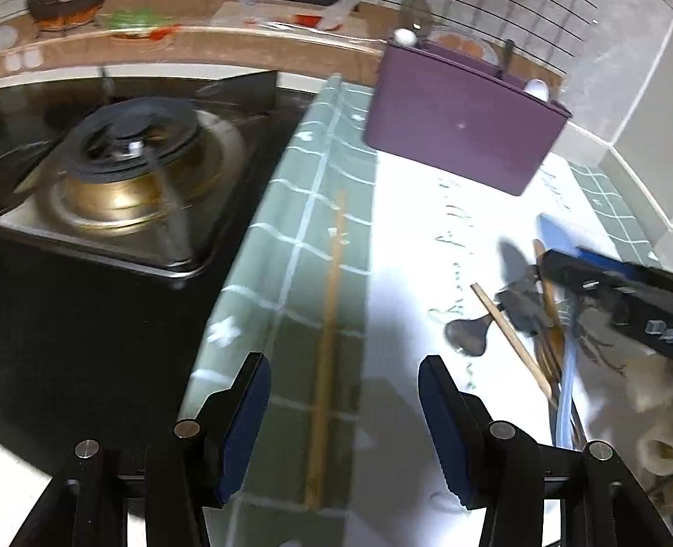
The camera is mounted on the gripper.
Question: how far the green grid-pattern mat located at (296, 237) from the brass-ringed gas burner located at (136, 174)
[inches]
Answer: approx 4.5 inches

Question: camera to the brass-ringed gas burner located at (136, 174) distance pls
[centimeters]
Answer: It's about 19.6 centimeters away.

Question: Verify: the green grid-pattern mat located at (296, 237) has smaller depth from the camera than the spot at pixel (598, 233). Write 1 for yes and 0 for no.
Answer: 1

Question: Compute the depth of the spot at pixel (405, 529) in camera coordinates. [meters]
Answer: Close to 0.131 meters.

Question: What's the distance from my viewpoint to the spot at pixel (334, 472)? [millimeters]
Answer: I'd say 144 millimeters.

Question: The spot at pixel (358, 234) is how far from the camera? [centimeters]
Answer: The spot at pixel (358, 234) sits about 24.4 centimeters away.

